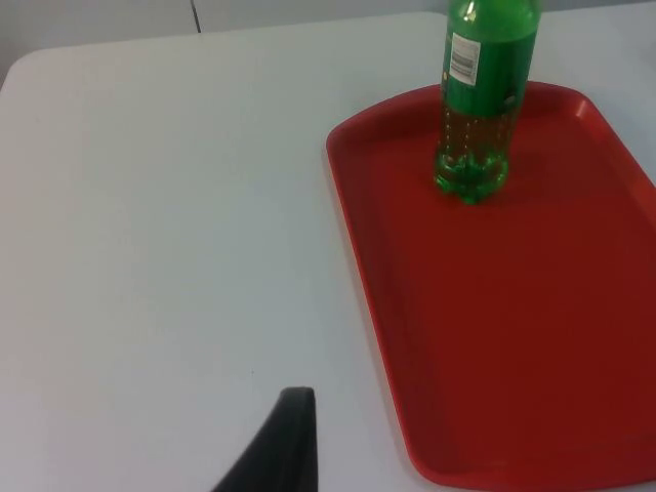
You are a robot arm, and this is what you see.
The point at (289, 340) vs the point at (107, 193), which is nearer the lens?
The point at (289, 340).
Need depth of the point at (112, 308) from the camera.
About 19.0 inches.
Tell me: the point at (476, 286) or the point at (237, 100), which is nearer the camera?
The point at (476, 286).
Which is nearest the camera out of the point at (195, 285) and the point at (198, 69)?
The point at (195, 285).
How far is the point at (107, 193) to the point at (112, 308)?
About 5.1 inches.
